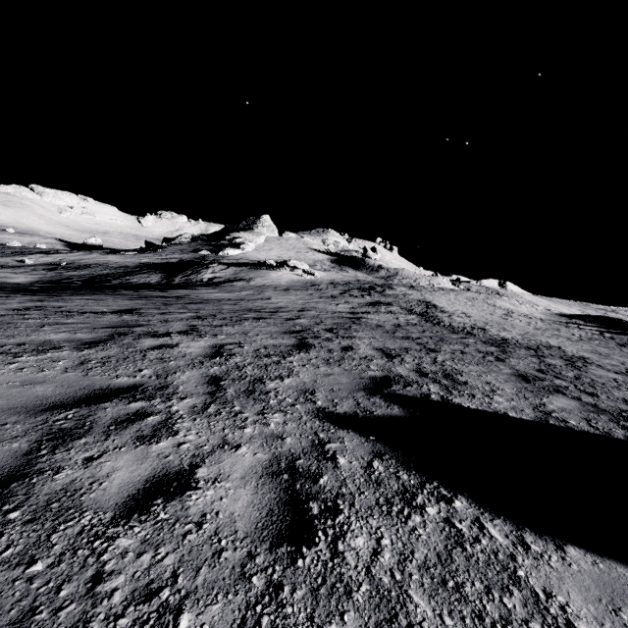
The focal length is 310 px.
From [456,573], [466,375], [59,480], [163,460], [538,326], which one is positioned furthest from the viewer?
[538,326]

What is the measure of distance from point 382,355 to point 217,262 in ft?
108

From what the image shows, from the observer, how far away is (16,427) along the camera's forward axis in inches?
115

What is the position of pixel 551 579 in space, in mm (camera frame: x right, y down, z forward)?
(1538, 1715, 2029)

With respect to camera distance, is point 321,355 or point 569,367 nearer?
point 321,355

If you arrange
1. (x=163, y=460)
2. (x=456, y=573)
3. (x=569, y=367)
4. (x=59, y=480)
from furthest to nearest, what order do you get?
1. (x=569, y=367)
2. (x=163, y=460)
3. (x=59, y=480)
4. (x=456, y=573)

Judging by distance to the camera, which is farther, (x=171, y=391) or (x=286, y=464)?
(x=171, y=391)

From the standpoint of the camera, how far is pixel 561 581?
2023 mm

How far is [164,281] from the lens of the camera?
96.9 ft

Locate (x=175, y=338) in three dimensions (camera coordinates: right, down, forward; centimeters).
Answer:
(-300, 52, 678)

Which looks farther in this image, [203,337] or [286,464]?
[203,337]

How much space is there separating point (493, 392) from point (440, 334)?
773 centimetres

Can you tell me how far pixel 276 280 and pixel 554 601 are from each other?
29.9 m

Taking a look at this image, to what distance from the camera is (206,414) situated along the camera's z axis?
3633 millimetres

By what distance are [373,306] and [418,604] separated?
19.6 m

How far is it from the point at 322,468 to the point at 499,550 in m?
1.43

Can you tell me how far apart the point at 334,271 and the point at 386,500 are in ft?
184

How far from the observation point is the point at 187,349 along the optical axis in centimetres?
605

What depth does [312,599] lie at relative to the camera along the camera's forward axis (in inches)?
68.1

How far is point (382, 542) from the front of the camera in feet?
7.09

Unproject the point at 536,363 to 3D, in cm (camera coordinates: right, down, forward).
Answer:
(662, 148, 936)

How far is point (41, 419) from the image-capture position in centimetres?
309

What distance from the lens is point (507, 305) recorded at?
118ft
